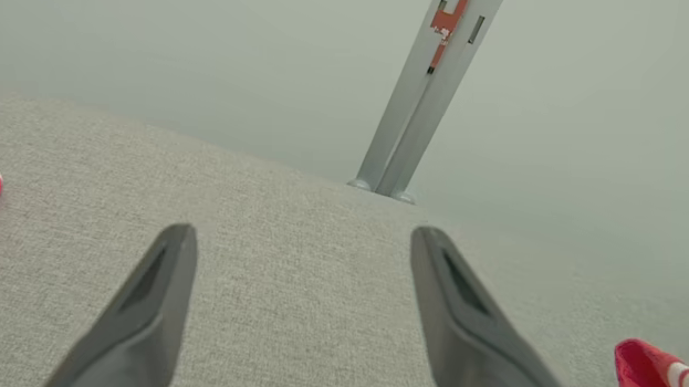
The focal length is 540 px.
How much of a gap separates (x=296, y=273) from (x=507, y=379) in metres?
0.24

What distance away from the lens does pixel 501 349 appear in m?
0.08

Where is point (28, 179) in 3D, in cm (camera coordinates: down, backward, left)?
(-0.9, -30.1, 18.7)

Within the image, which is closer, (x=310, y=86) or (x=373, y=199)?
(x=373, y=199)

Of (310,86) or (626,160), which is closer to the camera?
(310,86)

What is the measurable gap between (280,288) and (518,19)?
0.55 meters

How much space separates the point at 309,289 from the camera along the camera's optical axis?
0.30 m

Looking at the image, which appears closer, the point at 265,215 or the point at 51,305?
the point at 51,305

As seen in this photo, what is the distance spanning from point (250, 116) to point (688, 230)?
0.69m

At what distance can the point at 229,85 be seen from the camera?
0.71 metres

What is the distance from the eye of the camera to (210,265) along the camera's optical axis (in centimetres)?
29.1

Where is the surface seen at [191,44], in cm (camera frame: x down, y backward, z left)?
(-19.1, -67.8, 19.5)

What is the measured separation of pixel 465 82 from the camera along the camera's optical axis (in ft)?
2.42

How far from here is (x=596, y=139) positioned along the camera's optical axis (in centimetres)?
79.3

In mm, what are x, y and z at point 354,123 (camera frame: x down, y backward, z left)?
(-97, -750, -12)

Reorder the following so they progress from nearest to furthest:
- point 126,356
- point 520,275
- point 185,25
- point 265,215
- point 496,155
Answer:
1. point 126,356
2. point 265,215
3. point 520,275
4. point 185,25
5. point 496,155

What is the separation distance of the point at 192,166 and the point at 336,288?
0.15 m

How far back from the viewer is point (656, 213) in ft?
2.82

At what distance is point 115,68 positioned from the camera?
2.238 ft

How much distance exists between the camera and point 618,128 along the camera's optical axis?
0.79 meters

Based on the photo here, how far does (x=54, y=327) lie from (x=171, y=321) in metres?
0.17

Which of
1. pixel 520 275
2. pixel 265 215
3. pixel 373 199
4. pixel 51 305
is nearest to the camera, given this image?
pixel 51 305

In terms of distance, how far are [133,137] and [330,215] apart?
0.532ft
